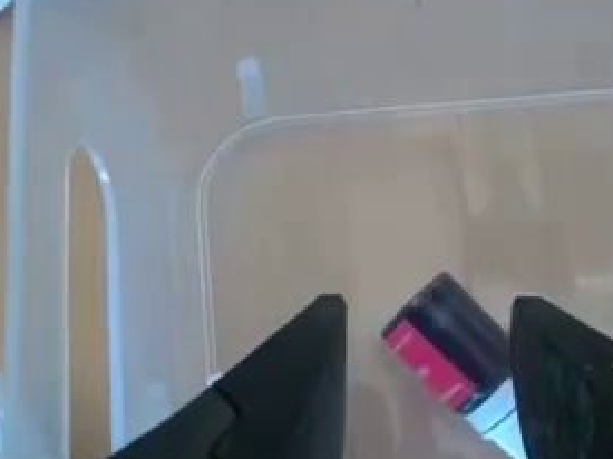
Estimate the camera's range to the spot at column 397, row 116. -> 17.7 centimetres
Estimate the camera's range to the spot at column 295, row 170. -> 17.3 centimetres
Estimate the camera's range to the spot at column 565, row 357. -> 8.5 centimetres
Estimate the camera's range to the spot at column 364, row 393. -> 15.6 centimetres
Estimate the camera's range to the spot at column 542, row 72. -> 18.0 centimetres
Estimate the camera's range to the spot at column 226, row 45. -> 18.3 centimetres
